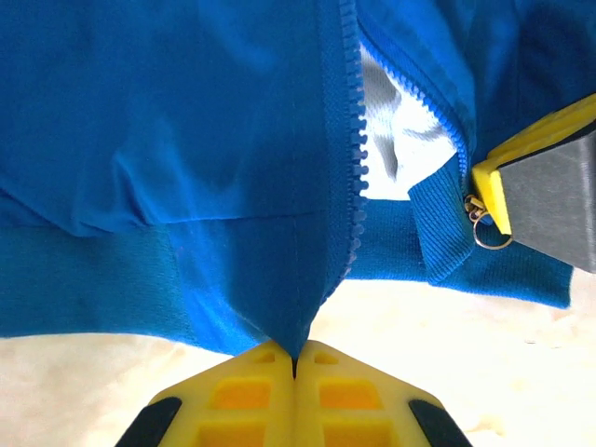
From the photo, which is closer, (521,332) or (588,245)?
(588,245)

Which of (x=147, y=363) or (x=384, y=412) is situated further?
(x=147, y=363)

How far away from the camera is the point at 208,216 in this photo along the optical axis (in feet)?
0.506

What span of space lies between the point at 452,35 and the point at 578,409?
0.215 m

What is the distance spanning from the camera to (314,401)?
0.064 metres

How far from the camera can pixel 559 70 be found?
187 mm

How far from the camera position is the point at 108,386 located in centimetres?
17.4

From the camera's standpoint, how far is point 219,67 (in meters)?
0.158

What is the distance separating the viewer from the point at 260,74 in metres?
0.150

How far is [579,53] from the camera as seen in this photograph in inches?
7.23

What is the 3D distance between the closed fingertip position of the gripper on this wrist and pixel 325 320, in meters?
0.098

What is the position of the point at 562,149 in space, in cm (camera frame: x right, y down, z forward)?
(9.6, -2.7, 12.9)

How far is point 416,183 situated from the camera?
0.585ft

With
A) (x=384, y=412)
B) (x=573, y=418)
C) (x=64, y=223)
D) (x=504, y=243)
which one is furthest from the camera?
(x=573, y=418)

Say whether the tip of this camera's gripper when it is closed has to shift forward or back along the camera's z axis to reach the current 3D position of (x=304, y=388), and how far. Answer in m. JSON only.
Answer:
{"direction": "back", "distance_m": 0.025}

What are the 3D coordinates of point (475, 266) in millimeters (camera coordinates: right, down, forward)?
(94, 21, 187)

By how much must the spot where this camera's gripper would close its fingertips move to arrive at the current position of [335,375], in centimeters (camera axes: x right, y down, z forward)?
(0.8, -0.4, -2.1)

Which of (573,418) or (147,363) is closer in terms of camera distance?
(147,363)

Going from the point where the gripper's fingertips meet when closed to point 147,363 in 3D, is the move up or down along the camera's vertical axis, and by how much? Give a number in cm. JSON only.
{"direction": "down", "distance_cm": 3.2}

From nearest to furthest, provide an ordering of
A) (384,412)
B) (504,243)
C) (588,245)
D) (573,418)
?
(384,412) < (588,245) < (504,243) < (573,418)

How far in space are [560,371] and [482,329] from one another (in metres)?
0.054

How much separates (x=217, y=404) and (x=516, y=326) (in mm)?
195

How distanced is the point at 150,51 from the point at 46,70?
0.047 metres

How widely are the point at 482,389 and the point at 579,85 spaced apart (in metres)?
0.167

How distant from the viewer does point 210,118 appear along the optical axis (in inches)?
6.20

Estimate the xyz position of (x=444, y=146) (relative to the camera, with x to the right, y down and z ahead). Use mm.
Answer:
(70, -37, 167)

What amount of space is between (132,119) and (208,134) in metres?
0.036
